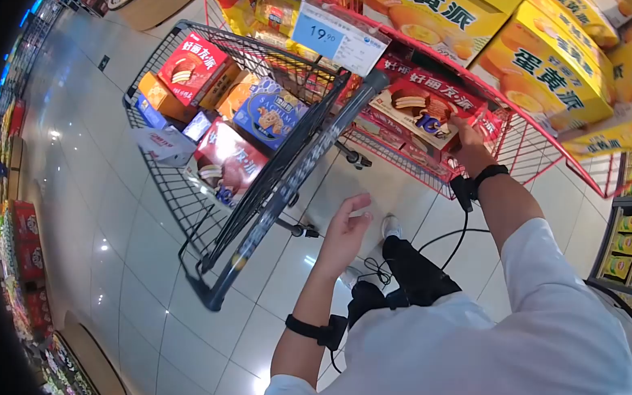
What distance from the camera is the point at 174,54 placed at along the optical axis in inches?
27.82

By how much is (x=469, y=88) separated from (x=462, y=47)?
251 millimetres

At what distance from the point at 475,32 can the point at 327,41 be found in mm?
239

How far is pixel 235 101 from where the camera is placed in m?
0.832

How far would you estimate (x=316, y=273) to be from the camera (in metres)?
0.386

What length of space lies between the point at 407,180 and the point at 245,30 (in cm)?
104.8

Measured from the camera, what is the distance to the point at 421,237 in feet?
3.939

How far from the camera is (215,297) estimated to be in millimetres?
388

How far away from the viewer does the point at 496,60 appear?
0.289 meters

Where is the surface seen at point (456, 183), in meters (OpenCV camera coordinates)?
(0.265, -0.025, 0.416)

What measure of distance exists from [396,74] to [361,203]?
0.524 m

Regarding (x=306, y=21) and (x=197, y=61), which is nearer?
(x=306, y=21)

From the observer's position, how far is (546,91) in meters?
0.255

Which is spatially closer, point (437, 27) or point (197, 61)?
point (437, 27)

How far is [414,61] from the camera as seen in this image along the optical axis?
707 millimetres

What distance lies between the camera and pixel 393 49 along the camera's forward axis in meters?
0.730

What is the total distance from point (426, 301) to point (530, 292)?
37.1 centimetres

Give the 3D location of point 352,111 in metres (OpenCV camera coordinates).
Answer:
(0.052, -0.129, 0.354)

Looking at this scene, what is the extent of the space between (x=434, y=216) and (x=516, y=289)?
1045 millimetres

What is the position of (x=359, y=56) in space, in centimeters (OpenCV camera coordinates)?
(5.8, -21.5, 33.0)
